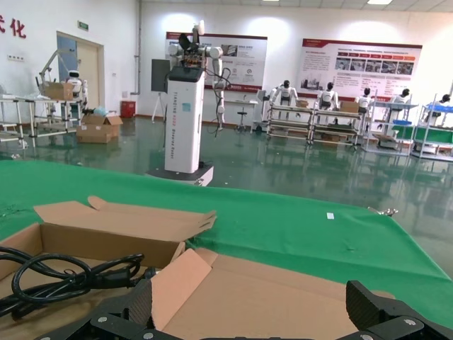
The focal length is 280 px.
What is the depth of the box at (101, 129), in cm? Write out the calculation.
True size ≈ 71.9 cm
Edges: (77, 128), (119, 130)
Size in pixels = √((119 − 77)² + (130 − 128)²) = 42 px
Distance from the camera = focal length × true size ÷ size in pixels = 280 × 71.9 ÷ 42 = 479.3 cm
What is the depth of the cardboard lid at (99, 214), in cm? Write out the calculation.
True size ≈ 32.7 cm
Edges: (36, 206), (208, 228)
Size in pixels = √((208 − 36)² + (228 − 206)²) = 173 px
Distance from the camera = focal length × true size ÷ size in pixels = 280 × 32.7 ÷ 173 = 52.9 cm
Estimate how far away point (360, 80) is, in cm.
607.5
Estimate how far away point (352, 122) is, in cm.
585.5
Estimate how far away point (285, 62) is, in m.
6.28
